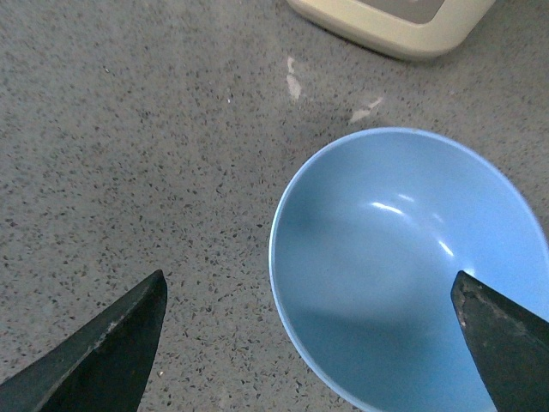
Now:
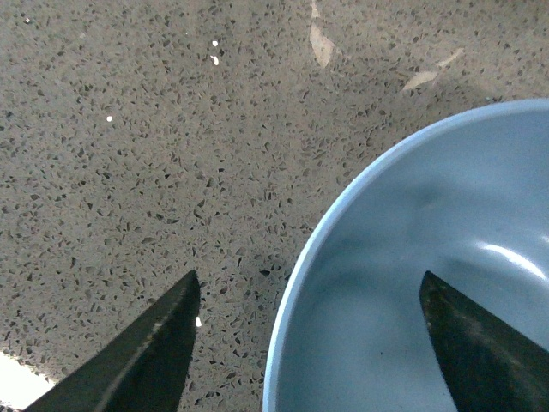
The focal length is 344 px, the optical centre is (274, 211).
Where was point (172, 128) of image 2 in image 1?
[202, 139]
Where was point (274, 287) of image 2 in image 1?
[265, 234]
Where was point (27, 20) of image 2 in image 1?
[107, 70]
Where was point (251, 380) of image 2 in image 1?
[252, 287]
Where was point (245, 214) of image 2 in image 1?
[247, 191]
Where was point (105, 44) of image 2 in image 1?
[158, 87]
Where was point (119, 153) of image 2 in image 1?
[169, 153]
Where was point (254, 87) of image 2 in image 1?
[252, 117]
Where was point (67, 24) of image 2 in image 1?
[133, 73]
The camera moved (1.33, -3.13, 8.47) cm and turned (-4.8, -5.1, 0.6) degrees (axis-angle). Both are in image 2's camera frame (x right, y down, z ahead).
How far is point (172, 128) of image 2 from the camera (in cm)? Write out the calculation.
Match in image 1: (202, 139)
Lens distortion: small
Without the rotation = (202, 139) rotated by (4.8, 5.1, -0.6) degrees = (231, 110)
Disparity in x = 231 − 172 = 59 px
Pixels from centre = 231 − 274 = -43 px
Depth = (focal length × move right − pixels from centre × move ahead) / disparity = (344 × 1.33 − (-43) × 8.47) / 59 = (457.52 − (-364.21)) / 59 = 821.73 / 59 = 13.9 cm
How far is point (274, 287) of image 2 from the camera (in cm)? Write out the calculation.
Match in image 1: (265, 234)
Lens distortion: small
Without the rotation = (265, 234) rotated by (4.8, 5.1, -0.6) degrees = (296, 205)
Disparity in y = 205 − 287 = -82 px
Pixels from centre = 205 − 211 = -6 px
Depth = (focal length × move down − pixels from centre × move ahead) / disparity = (344 × (-3.13) − (-6) × 8.47) / (-82) = (-1076.72 − (-50.82)) / (-82) = -1025.9 / (-82) = 12.5 cm
